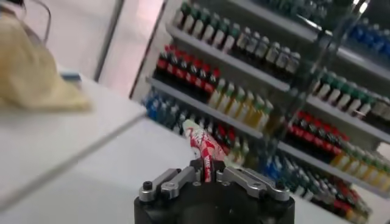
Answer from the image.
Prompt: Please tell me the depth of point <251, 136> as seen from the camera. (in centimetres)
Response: The depth is 154 centimetres.

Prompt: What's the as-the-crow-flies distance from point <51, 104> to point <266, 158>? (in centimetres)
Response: Looks like 122 centimetres.

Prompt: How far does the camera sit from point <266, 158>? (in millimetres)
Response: The camera is 1319 millimetres from point <266, 158>.

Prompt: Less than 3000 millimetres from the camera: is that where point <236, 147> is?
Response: Yes.

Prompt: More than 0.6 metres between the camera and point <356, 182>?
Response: Yes.

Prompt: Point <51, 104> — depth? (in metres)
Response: Somewhere near 0.42 metres.

